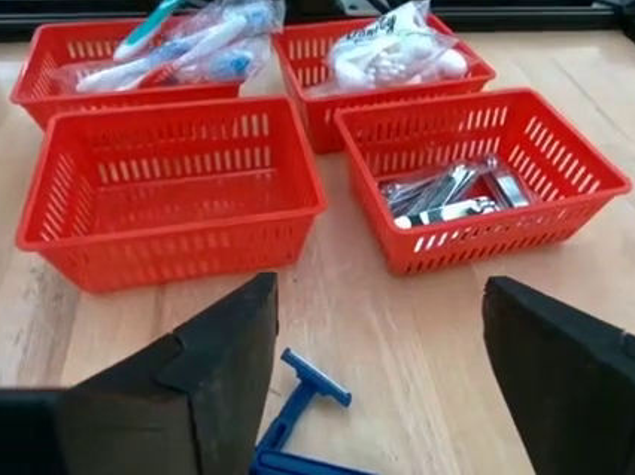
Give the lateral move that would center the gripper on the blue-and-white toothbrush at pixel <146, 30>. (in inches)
left 6.1 inches
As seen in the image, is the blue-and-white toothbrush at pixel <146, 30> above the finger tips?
yes
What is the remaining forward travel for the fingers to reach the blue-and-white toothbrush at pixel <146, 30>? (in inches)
11.9 inches
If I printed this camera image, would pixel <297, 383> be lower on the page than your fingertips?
yes
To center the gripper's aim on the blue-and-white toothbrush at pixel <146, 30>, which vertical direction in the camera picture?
up
